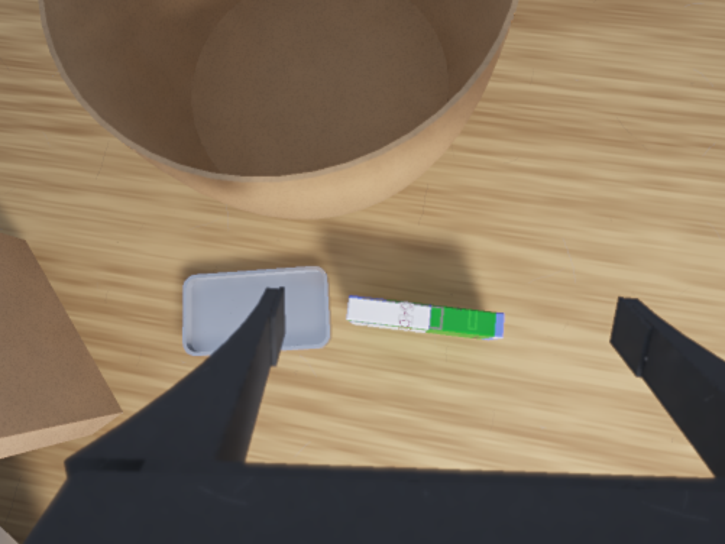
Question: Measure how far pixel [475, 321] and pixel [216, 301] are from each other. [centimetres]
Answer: ~14.2cm.

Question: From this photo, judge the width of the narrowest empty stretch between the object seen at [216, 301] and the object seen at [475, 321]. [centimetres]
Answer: ~1.2cm.

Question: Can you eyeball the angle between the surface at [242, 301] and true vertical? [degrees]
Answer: ~90 deg.

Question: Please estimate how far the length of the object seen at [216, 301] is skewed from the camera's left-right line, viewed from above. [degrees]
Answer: ~4 deg.

